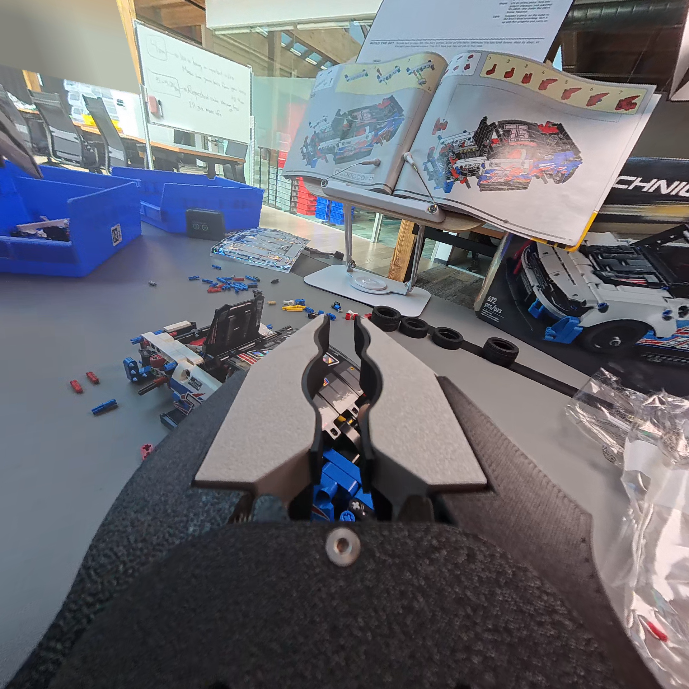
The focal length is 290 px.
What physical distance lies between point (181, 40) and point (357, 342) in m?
3.45

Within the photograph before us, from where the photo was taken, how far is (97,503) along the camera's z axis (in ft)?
0.57

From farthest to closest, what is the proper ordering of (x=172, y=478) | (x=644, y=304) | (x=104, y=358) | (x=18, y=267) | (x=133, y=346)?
(x=18, y=267) > (x=644, y=304) > (x=133, y=346) > (x=104, y=358) > (x=172, y=478)

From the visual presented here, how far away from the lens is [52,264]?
38.2 cm

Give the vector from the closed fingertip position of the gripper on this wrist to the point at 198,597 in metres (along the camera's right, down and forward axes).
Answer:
(-0.022, 0.053, -0.109)

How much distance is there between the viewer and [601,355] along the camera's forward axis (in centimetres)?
39.3

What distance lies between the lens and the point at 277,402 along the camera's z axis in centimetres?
8.4

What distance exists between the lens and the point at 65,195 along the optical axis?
552 millimetres

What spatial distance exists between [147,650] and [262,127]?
6.35 metres

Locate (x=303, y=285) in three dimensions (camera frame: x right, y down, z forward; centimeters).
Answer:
(-7.5, -10.7, 52.2)

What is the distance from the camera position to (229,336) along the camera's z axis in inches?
9.13

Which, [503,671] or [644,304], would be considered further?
[644,304]

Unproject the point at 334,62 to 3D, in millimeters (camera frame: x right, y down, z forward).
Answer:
(-158, -4512, 4633)

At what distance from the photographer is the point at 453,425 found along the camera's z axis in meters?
0.08

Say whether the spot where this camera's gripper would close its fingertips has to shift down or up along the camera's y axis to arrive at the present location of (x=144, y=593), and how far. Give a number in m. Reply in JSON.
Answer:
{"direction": "down", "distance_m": 0.053}

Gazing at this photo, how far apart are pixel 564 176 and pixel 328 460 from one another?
450 millimetres

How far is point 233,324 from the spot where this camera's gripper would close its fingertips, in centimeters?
11.6

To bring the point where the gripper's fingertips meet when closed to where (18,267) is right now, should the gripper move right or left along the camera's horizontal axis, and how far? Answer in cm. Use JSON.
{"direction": "left", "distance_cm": 42.2}

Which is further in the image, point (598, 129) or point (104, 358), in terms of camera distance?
point (598, 129)

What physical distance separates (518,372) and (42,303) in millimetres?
596

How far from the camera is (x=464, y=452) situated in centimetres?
7.0

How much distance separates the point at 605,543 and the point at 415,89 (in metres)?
0.55

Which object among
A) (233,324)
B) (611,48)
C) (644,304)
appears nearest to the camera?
(233,324)

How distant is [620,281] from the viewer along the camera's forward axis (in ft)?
1.19

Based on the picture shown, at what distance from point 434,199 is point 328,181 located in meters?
0.18

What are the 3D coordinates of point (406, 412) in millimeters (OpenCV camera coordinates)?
(17, 19, 81)
